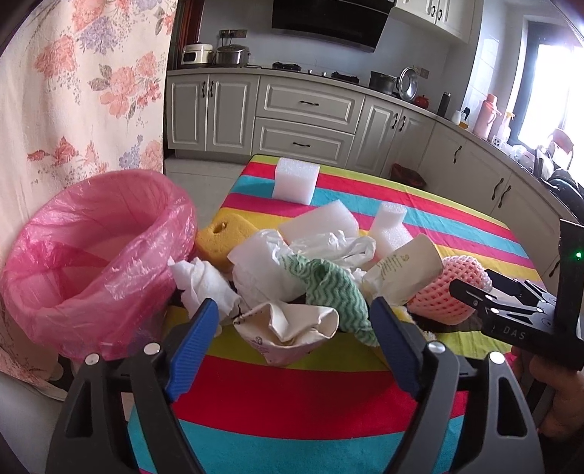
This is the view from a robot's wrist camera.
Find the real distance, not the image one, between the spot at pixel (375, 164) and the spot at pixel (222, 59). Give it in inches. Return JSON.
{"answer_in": 58.5}
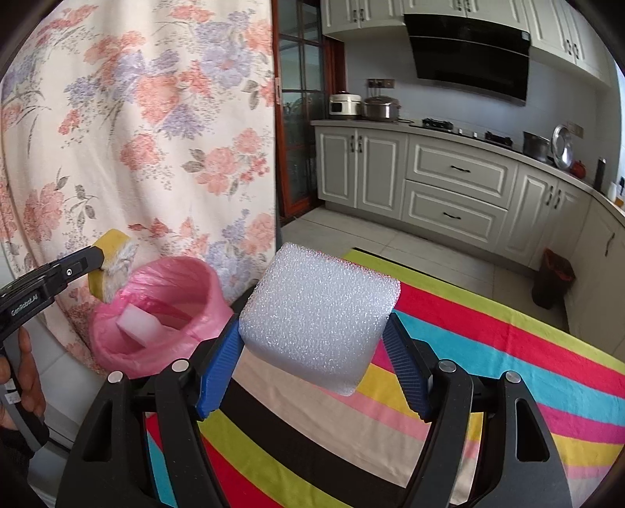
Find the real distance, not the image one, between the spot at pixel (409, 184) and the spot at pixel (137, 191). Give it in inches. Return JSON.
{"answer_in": 61.6}
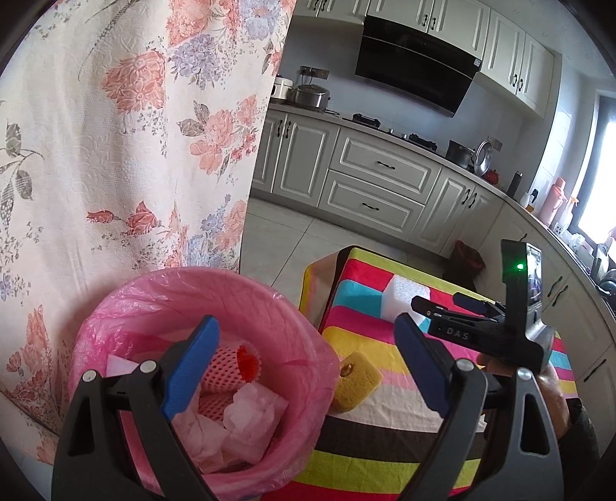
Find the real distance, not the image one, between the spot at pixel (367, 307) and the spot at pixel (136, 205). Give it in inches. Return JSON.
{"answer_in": 14.1}
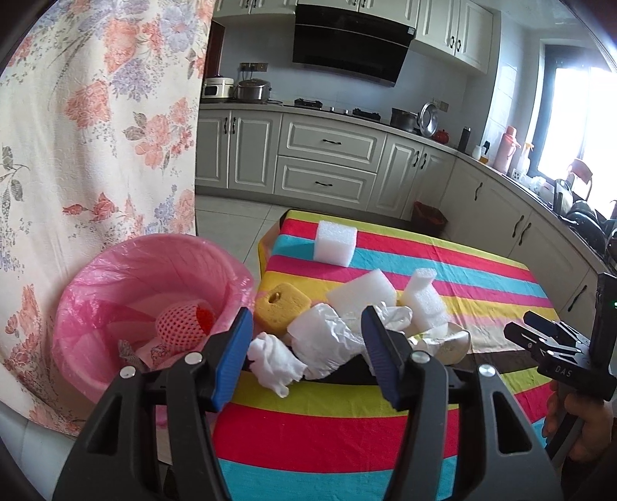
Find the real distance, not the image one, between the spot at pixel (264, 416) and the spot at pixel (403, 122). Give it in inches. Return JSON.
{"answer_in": 71.1}
